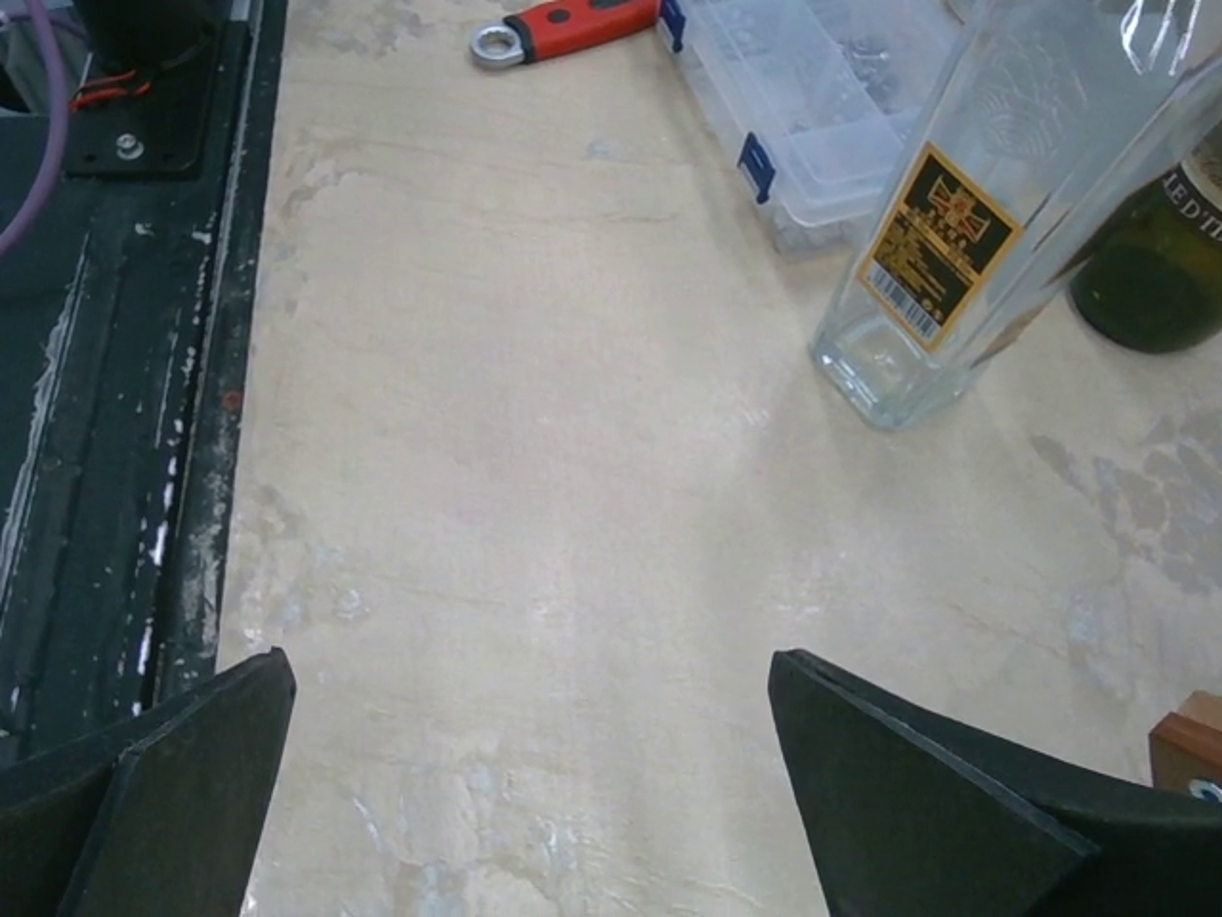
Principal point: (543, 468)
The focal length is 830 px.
### Assuming the axes x right, y up, z backward, what is the location of the bottle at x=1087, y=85 in centimeters relative to the camera?
(14.8, 10.4, -22.3)

### What are the camera-frame x, y, z coordinates of the label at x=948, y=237, in centimeters? The axes are x right, y up, z backward.
(14.1, 8.1, -28.8)

